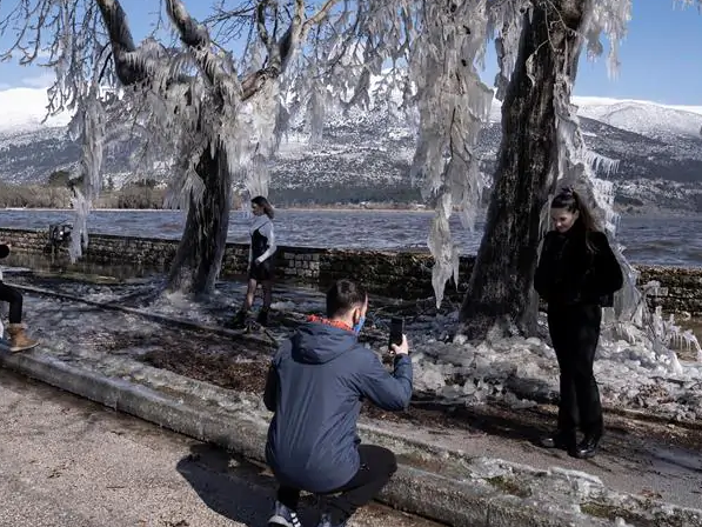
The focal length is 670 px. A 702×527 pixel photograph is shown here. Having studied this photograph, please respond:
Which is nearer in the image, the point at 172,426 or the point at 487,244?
the point at 172,426

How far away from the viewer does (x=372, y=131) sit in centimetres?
1043

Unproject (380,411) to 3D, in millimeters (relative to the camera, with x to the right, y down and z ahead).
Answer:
(237, 1179, 5366)

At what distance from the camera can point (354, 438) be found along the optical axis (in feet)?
10.3

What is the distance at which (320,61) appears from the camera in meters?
9.68

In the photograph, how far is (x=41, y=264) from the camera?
834 inches

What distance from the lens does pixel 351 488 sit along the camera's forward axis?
3.09m

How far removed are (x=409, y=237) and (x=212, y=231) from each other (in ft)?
113

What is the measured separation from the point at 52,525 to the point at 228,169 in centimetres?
810

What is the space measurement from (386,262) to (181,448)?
36.4ft

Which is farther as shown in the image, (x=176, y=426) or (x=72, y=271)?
(x=72, y=271)

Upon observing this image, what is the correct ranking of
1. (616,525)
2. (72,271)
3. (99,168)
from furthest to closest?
(72,271)
(99,168)
(616,525)

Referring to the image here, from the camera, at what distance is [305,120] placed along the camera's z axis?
10.7m

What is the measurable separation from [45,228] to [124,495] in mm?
26366

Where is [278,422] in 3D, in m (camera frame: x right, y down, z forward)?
(-0.33, 0.72, 3.06)

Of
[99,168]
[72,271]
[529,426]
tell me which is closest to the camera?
[529,426]

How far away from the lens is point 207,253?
37.3 ft

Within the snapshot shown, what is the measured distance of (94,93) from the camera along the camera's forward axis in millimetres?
10051

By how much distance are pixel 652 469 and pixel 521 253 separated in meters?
3.37

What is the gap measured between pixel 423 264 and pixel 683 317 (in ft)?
17.0

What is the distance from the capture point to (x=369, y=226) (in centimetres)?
6835

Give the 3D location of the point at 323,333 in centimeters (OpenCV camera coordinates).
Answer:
(-12, 31, 299)
